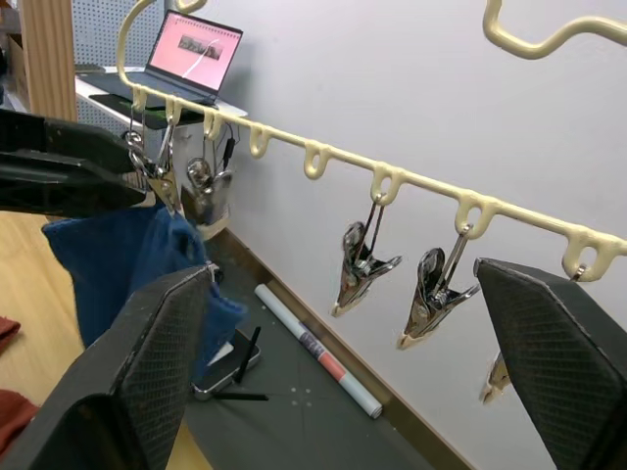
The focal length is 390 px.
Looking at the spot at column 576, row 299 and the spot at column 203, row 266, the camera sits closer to the spot at column 576, row 299.
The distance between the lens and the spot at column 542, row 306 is 0.076m.
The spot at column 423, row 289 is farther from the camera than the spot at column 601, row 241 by 0.054m.
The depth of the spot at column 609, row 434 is 0.059m.
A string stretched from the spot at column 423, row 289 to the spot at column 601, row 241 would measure 0.075m.
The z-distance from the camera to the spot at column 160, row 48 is 1.316m.
